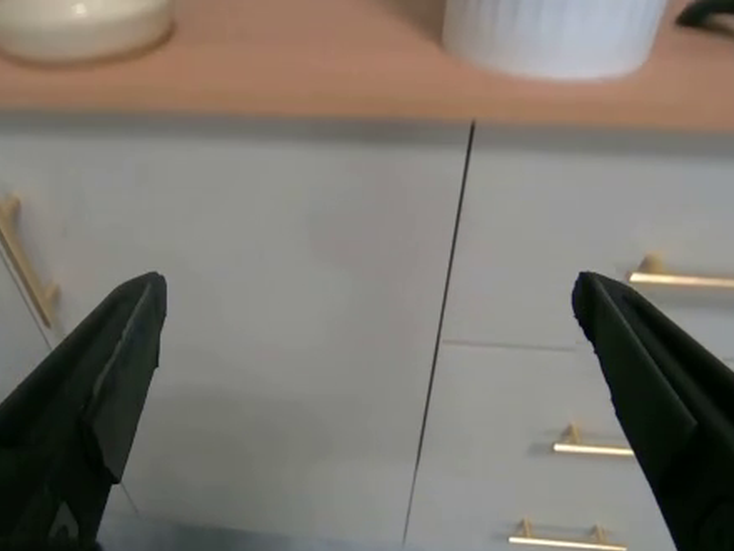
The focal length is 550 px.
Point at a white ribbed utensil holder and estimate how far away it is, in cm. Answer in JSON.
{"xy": [541, 39], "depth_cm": 30.9}
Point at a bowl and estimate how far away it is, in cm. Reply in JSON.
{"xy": [40, 30], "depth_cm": 33.1}
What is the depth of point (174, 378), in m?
0.547
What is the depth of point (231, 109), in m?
0.321
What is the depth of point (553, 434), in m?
0.549
